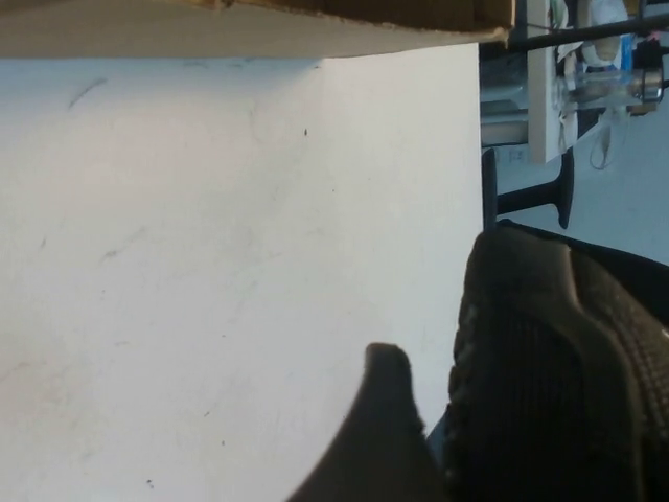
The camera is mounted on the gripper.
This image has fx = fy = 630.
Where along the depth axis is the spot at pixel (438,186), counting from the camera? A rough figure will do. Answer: 0.65 m
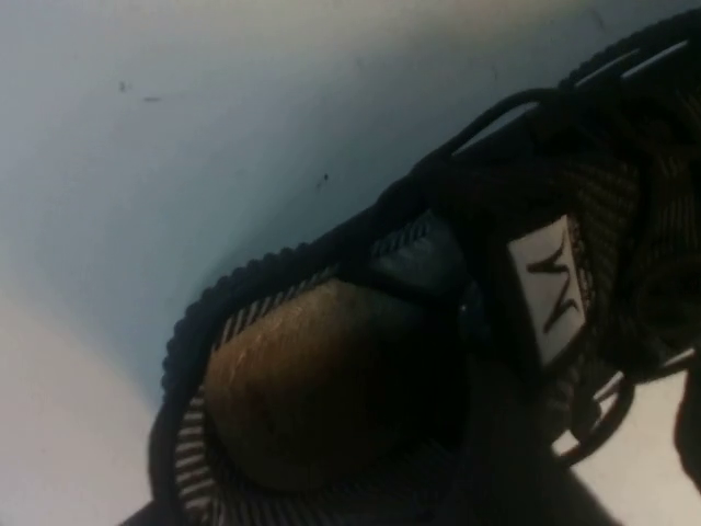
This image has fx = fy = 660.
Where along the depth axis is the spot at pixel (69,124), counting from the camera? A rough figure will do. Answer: 0.25 m
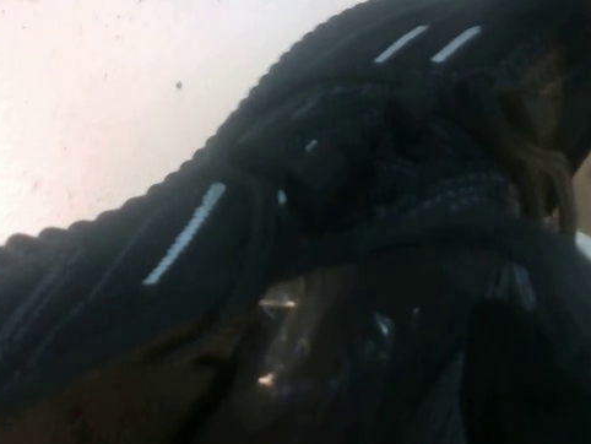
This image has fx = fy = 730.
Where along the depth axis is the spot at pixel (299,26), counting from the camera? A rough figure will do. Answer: 0.43 m
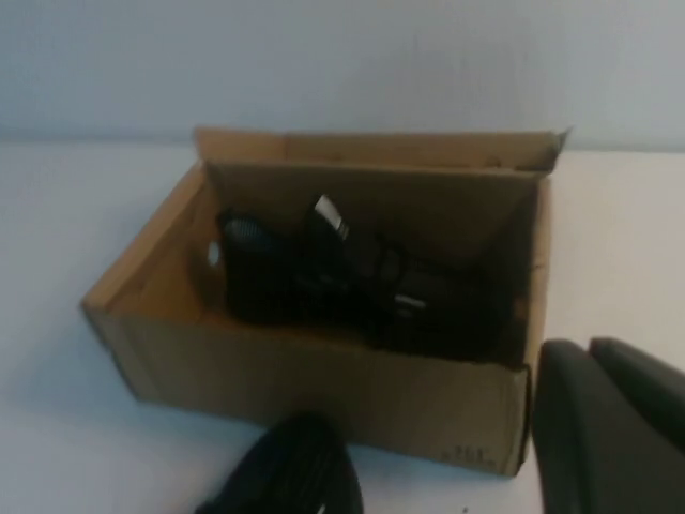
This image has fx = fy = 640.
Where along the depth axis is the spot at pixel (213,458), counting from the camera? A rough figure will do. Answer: 0.50 m
